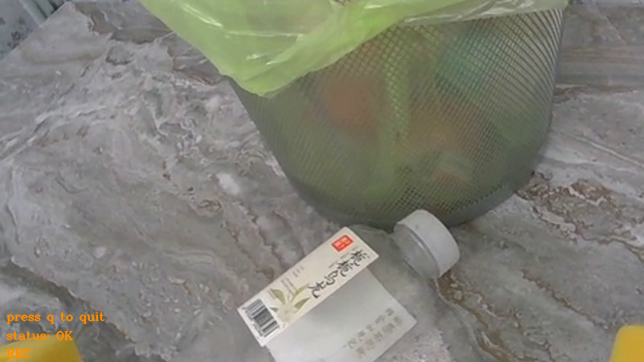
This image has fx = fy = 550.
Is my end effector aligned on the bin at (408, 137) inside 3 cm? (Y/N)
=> N
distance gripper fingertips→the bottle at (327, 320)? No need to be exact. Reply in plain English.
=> I'd put it at 25 cm.
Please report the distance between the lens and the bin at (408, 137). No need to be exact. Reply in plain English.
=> Somewhere near 30 cm.
